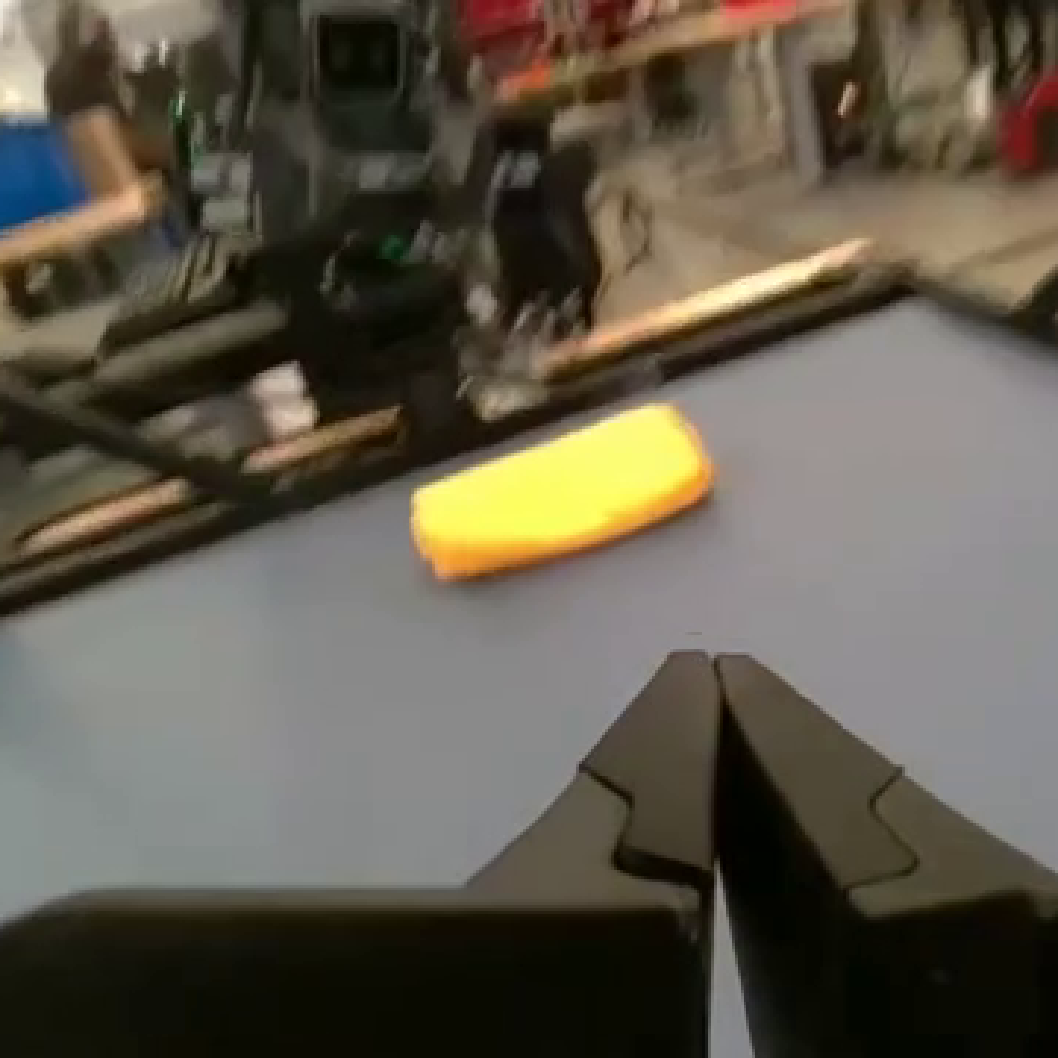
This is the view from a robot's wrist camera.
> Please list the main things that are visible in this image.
A dark gripper, a yellow object, a grey tabletop and a cluttered, blurry background are visible.
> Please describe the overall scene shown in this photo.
A dark two-fingered gripper extends over a smooth grey surface on which a single bright yellow item rests. Beyond the dark edge of the surface, the background is blurred and filled with assorted equipment and clutter.
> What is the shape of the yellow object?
Elongated, with rounded edges
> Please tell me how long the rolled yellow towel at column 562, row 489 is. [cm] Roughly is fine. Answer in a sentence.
I'd guess 18 cm.
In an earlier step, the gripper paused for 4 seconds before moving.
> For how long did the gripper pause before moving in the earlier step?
4 seconds
